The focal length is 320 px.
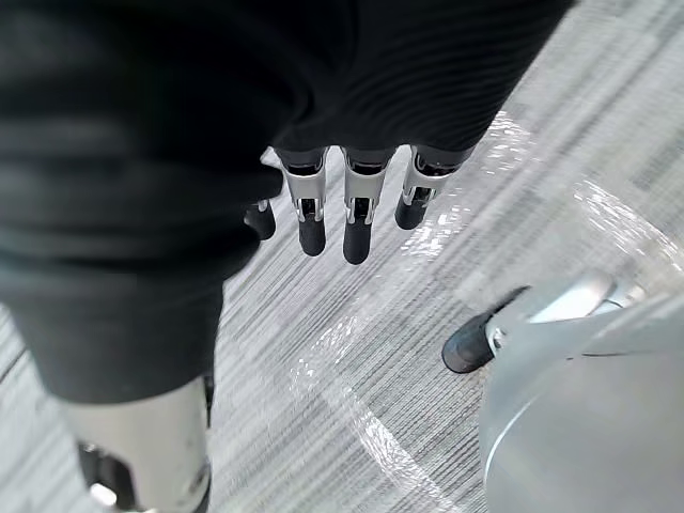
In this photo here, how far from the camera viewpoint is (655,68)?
48.6 centimetres

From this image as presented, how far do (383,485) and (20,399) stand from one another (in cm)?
91.4

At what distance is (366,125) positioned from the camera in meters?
0.07

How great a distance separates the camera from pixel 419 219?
168 millimetres

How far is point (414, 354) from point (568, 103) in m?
0.48

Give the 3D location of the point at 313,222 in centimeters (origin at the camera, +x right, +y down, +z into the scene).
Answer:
(-1.0, -2.3, 16.1)

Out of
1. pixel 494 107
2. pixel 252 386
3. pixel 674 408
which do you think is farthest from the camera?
pixel 252 386

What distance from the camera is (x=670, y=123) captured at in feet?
1.56

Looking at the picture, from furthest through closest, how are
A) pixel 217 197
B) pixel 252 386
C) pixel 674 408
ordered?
1. pixel 252 386
2. pixel 674 408
3. pixel 217 197

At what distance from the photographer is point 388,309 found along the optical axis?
575 millimetres

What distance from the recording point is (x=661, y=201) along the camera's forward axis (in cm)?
47.1

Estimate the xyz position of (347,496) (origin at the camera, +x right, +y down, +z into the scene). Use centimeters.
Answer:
(2.7, 40.8, 57.5)

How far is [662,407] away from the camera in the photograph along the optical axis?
14.0cm

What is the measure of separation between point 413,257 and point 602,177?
1.018ft

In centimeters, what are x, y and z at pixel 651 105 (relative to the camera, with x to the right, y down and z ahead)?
(49.1, -25.1, 48.5)

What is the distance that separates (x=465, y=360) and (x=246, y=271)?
448 millimetres

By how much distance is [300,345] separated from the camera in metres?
0.62

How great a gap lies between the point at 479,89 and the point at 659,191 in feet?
2.03

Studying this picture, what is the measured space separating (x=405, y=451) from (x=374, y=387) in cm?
11.5

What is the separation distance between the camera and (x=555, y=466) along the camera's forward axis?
167 millimetres

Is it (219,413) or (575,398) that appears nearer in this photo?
(575,398)

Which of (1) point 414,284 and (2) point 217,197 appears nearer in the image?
(2) point 217,197
